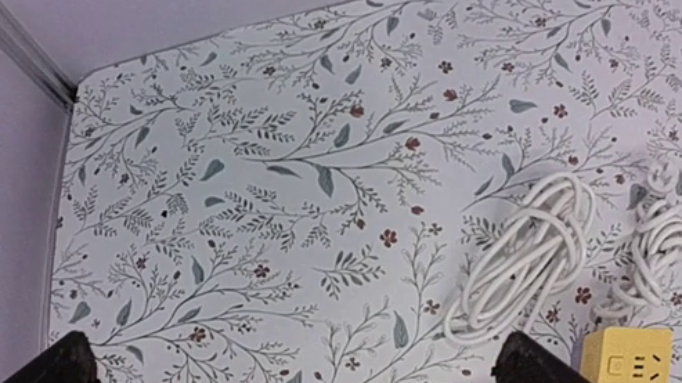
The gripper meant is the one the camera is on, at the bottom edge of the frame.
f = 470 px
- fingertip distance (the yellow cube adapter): 0.306 m.
